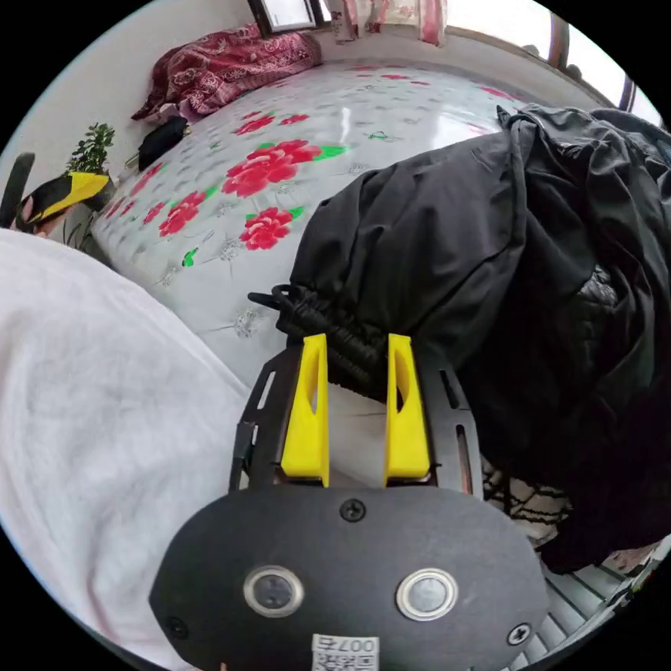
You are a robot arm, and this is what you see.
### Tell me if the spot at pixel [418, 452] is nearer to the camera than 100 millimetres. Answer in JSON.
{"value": true}

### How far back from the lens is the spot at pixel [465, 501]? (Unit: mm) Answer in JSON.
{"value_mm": 39}

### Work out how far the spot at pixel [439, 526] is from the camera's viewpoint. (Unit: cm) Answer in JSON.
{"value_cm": 3.6}

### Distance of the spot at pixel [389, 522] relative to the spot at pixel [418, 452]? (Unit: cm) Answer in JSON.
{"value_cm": 2.6}

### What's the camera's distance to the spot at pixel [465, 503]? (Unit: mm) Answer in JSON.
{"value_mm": 39}

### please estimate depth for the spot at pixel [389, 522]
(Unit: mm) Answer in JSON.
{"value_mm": 38}

